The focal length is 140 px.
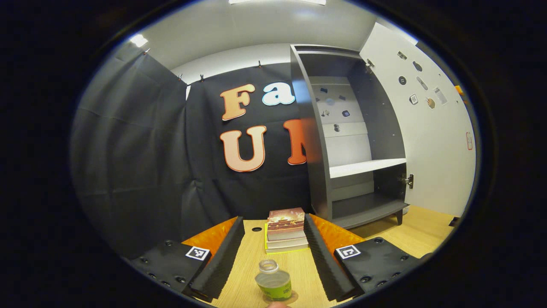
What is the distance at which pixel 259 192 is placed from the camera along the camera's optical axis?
0.832 meters

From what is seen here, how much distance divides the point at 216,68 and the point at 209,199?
5.031ft

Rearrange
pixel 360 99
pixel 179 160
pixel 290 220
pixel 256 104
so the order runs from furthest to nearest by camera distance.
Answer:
1. pixel 256 104
2. pixel 179 160
3. pixel 360 99
4. pixel 290 220

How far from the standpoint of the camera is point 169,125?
0.694 meters

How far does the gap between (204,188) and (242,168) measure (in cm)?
32.2

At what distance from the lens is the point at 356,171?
1.126 feet

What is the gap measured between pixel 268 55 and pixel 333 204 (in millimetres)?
1689

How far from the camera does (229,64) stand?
3.830 feet

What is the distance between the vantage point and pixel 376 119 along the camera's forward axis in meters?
0.514

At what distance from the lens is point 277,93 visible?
0.869 metres

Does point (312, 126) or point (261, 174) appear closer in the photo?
point (312, 126)

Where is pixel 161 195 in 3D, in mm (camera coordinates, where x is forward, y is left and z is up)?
(536, 614, -250)

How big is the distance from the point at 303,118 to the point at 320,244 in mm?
611

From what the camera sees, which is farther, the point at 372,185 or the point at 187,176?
the point at 187,176

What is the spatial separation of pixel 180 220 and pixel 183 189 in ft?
0.754

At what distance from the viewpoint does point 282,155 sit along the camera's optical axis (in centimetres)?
81.4

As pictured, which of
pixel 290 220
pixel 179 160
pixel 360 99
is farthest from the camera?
pixel 179 160

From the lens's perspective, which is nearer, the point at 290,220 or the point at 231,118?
the point at 290,220

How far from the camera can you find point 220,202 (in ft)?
2.864

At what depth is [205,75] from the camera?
1.047 meters

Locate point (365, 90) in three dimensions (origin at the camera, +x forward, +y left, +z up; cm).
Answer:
(52.5, -49.6, 39.0)

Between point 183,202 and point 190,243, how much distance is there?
82.5 cm

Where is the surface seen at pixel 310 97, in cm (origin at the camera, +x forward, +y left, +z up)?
(39.7, -12.3, 21.3)
